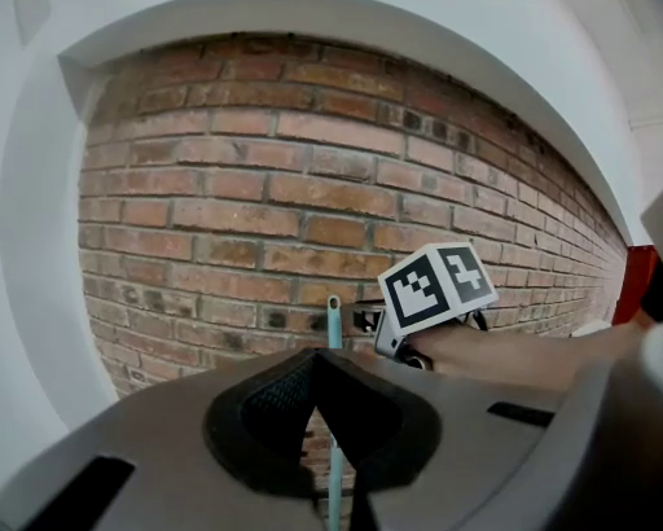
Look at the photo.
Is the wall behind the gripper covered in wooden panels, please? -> No, the wall is made of brick.
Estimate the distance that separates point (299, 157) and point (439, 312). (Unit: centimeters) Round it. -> 30 cm
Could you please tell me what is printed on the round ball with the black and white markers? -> It's a cube, not a ball, with square marker patterns.
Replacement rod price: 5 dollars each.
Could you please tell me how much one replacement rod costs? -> 5 dollars
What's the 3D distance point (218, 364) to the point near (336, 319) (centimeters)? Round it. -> 27 cm
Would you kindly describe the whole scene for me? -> A gripper with black jaws is in the foreground, facing a reddish-brown brick wall framed by white surfaces. A thin, light blue-green rod stands upright in the middle, and an arm reaches in from the right beside a white cube with black and white marker patterns.
